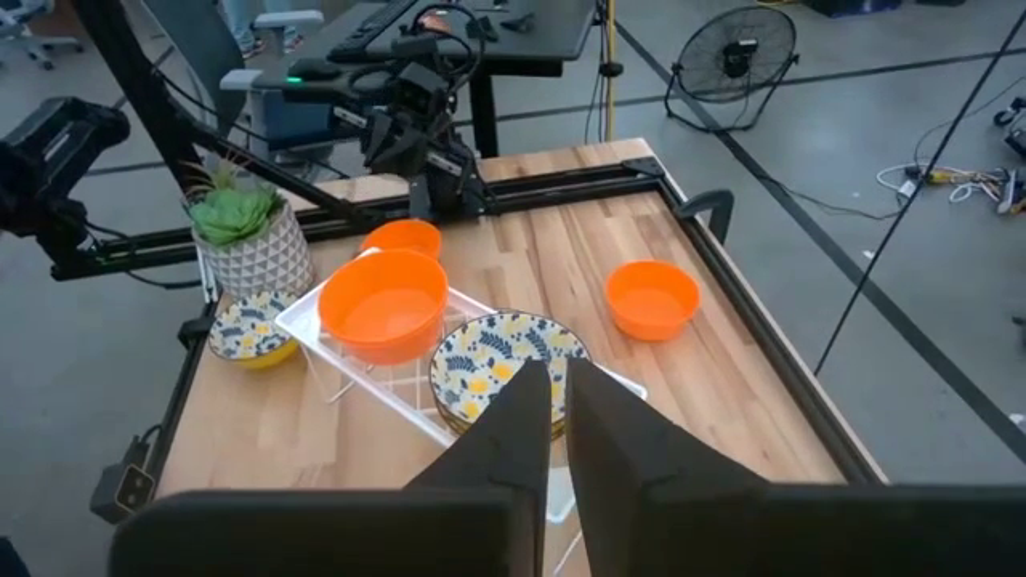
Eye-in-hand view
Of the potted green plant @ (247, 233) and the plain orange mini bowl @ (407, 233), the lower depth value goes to the potted green plant.
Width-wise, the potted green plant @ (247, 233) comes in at 5.0 inches.
